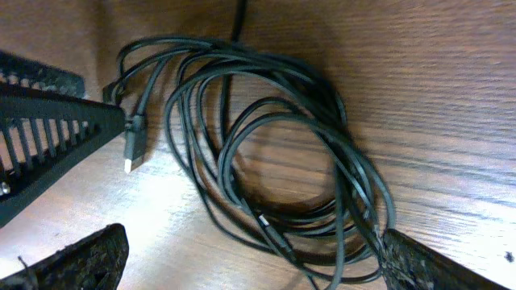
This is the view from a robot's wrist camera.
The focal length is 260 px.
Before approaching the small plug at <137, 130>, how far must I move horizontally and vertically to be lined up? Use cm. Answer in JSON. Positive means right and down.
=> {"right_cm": -8.1, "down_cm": -0.6}
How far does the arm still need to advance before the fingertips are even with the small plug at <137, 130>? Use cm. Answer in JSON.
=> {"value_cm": 9.3}
